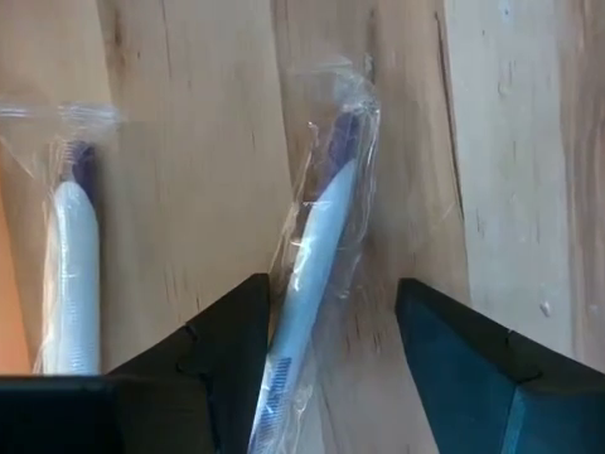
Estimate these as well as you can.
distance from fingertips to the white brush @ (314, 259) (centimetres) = 2.0
